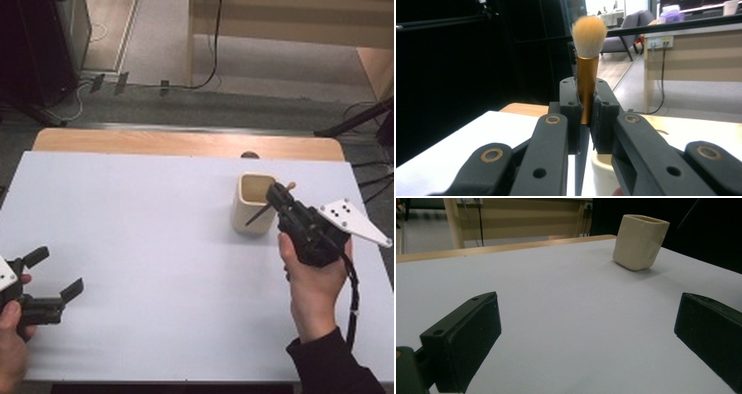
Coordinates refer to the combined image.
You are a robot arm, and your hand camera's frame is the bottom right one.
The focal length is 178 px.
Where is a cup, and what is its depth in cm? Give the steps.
Location: (639, 242)
Edge pixels: (617, 237), (660, 249)
Size in pixels = √((660 - 617)² + (249 - 237)²) = 45 px
True size ≈ 9.8 cm
Distance = focal length × true size / size in pixels = 178 × 9.8 / 45 = 38.8 cm
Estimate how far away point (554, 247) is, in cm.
47.9
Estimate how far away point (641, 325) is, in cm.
25.4
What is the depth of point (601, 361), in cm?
19.5
